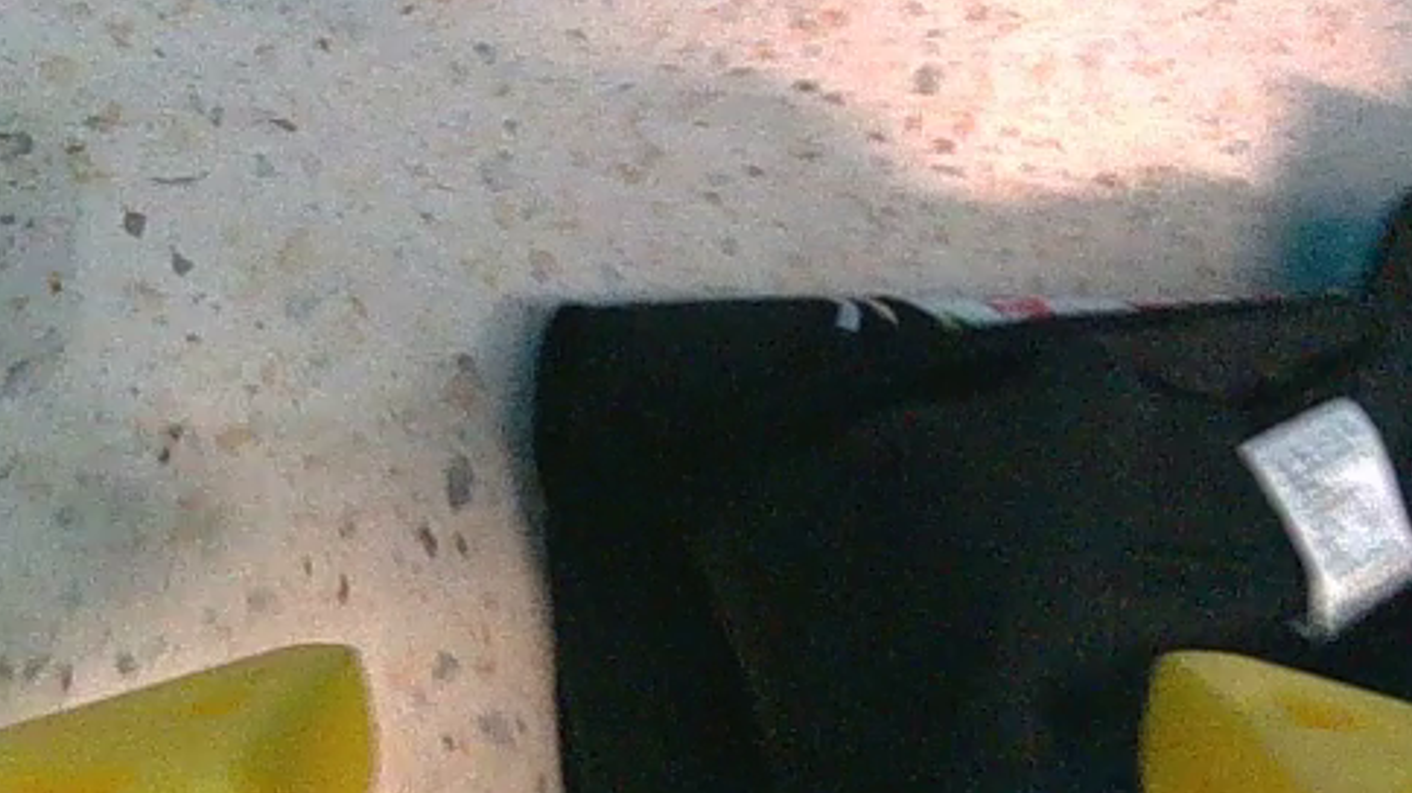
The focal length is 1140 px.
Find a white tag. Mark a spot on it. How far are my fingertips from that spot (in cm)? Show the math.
Where the fingertips would meet: at (756, 709), depth ≈ 9.3 cm
White tag: at (1320, 467), depth ≈ 15.8 cm
Ahead = object depth - fingertip depth = 15.8 - 9.3 = 6.5 cm
Right of the fingertips ≈ 8.0 cm
Down from the fingertips ≈ -1.0 cm
Straight-line distance = √(ahead² + right² + down²) = √(6.5² + 8.0² + (-1.0)²) = 10.4 cm
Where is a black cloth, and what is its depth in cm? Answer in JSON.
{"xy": [879, 564], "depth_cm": 12.1}
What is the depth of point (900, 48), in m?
0.16
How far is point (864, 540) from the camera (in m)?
0.12
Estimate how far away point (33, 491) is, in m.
0.10
